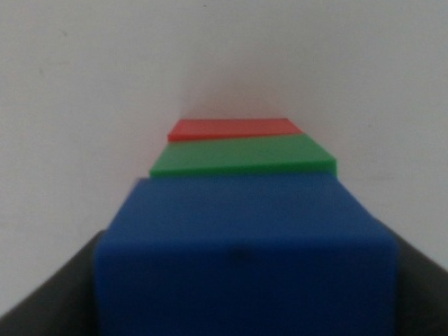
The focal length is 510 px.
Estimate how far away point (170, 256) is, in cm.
9.3
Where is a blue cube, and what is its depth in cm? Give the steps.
Location: (244, 257)
Edges: (95, 254), (396, 254)
Span in pixels = 396 − 95 = 301 px
Physical span ≈ 5.8 cm
Distance = focal length × physical span ÷ span in pixels = 510 × 5.8 ÷ 301 = 9.8 cm
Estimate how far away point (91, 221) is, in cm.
23.6
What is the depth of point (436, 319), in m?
0.079
